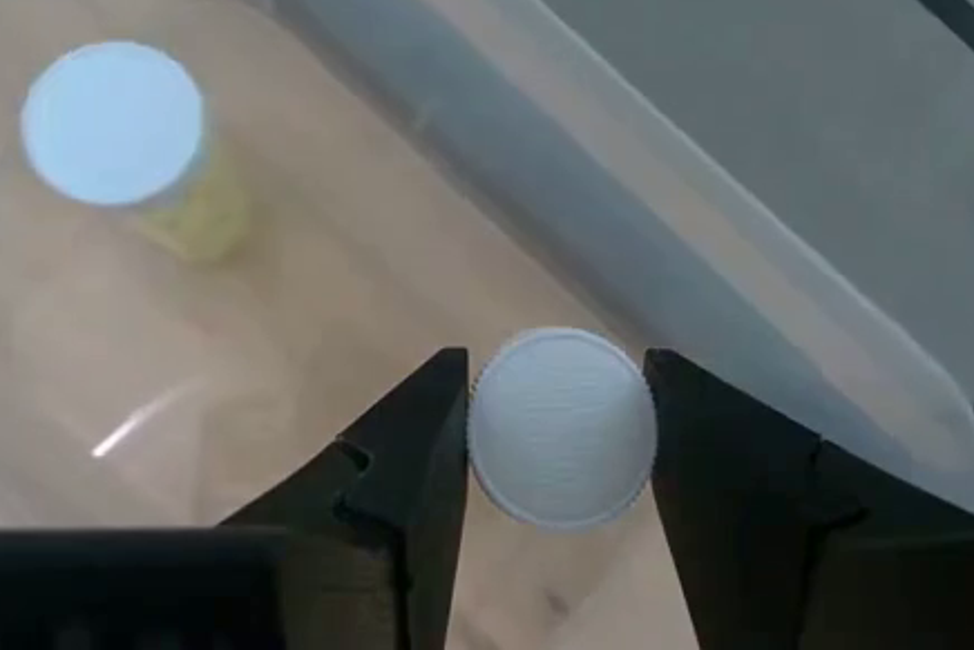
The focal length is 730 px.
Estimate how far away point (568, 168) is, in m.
0.14
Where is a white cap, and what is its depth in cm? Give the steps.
Location: (561, 434)
Edges: (561, 329), (561, 528)
Apparent size = 528 - 329 = 199 px
Physical size ≈ 2.6 cm
Distance from the camera = focal length × physical size / apparent size = 730 × 2.6 / 199 = 9.5 cm
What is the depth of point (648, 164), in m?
0.13
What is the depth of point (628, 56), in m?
1.14
